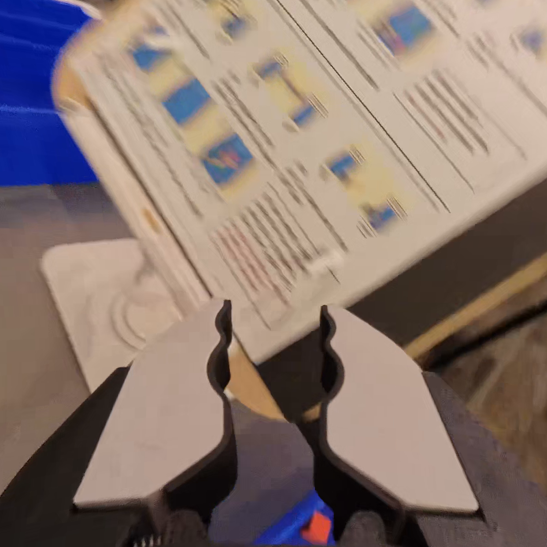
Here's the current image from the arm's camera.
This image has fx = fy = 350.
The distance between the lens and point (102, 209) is 46.1 cm.
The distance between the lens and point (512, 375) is 220.4 cm.
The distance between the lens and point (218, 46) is 28.4 cm.
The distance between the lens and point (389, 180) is 23.2 cm.
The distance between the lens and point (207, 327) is 10.9 cm.
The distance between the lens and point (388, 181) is 23.2 cm.
